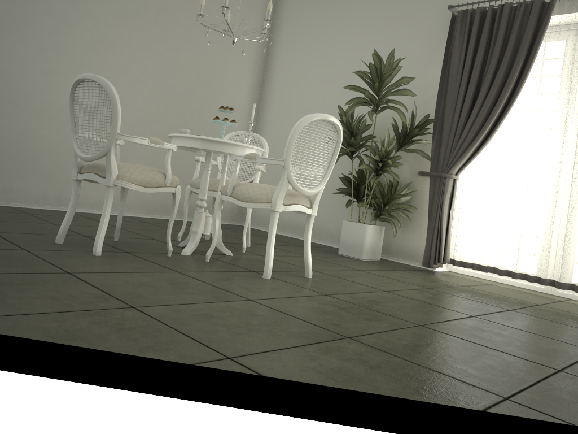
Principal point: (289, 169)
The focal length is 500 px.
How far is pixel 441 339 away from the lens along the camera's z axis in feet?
7.18

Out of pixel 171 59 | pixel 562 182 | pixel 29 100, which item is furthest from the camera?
pixel 171 59

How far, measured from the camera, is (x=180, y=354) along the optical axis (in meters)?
1.51

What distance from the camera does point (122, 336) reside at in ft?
5.19

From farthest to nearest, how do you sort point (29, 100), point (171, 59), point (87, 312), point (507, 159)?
1. point (171, 59)
2. point (29, 100)
3. point (507, 159)
4. point (87, 312)

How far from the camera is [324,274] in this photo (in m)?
3.58

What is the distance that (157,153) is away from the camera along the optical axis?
601cm

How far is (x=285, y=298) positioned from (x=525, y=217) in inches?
109

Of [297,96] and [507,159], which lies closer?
[507,159]

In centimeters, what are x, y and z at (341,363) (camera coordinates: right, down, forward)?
(17, 64, 165)

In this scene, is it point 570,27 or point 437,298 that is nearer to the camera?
point 437,298

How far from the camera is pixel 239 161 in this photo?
3.26 m

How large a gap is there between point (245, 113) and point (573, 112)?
13.4 feet

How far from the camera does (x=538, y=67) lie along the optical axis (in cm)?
454

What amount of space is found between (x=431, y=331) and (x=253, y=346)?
3.28ft

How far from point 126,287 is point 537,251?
3531mm

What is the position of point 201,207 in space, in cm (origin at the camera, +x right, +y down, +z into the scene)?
(-63, 27, 363)

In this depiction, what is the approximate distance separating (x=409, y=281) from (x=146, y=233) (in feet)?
7.42

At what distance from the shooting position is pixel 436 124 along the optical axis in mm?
4973

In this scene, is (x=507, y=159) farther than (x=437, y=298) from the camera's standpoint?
Yes

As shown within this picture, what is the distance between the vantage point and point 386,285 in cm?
353

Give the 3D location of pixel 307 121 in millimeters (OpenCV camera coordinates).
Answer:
(115, -292, 3027)

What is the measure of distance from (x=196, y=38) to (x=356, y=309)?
184 inches
